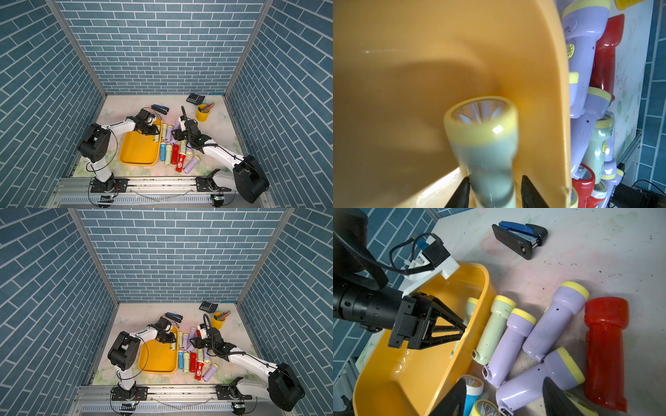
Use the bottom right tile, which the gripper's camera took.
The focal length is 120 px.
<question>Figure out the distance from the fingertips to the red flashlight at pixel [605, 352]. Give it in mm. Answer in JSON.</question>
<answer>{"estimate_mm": 134}</answer>
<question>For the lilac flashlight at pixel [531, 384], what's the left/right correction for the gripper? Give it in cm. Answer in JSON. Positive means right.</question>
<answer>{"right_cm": 4.1}</answer>
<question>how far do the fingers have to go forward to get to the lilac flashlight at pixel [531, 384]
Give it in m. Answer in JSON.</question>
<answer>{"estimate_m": 0.042}</answer>
